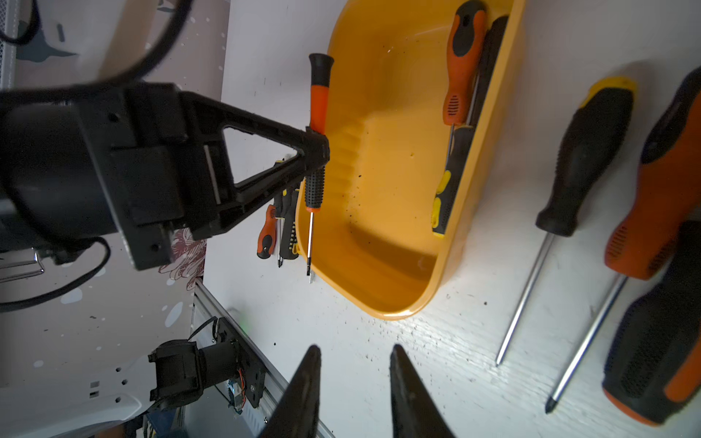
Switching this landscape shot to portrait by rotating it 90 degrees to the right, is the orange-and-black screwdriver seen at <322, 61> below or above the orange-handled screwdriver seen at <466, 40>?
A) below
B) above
B)
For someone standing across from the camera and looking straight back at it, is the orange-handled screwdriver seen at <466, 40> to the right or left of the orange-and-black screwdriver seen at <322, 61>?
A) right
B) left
B)
